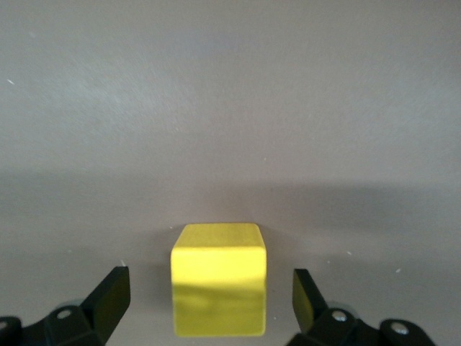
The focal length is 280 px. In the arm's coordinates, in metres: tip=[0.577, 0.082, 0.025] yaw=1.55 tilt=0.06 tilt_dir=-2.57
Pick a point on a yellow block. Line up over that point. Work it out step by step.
Yellow block: at (220, 289)
Going straight down, the gripper lands at: (213, 275)
Error right in the image ≈ 0.005 m
Error up in the image ≈ 0.001 m
Image right, in the arm's axes = (cos(yaw), sin(yaw)) = (cos(1.55), sin(1.55)) = (0.021, 1.000)
Image up, in the arm's axes = (-sin(yaw), cos(yaw)) = (-1.000, 0.021)
Move = error right · image right + error up · image up = 0.005 · (0.021, 1.000) + 0.001 · (-1.000, 0.021) = (-0.001, 0.005) m
Goal = tip + move = (0.577, 0.082) + (-0.001, 0.005) = (0.576, 0.087) m
Length of the move = √((-0.001)² + 0.005²) = 0.005 m
Lined up before moving (within 0.02 m)? 0.005 < 0.02, so yes
